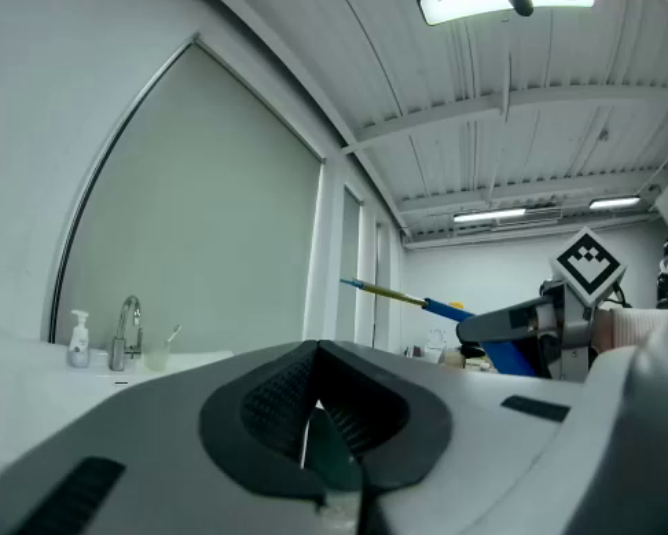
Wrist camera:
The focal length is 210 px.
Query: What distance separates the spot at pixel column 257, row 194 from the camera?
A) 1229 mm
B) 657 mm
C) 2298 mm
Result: A
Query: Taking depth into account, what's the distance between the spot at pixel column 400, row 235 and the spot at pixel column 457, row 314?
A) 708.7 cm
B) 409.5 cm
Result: B
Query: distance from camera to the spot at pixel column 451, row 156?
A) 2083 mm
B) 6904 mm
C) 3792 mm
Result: A
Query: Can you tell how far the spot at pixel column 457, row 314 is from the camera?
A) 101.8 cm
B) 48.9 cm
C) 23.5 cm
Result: C
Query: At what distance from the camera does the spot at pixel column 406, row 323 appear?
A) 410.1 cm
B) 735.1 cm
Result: A
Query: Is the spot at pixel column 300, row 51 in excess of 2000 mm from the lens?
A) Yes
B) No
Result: B
